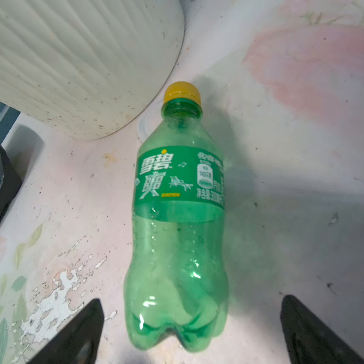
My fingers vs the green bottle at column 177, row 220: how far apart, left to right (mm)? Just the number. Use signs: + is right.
-5
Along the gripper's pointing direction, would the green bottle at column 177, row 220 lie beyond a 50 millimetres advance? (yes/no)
no
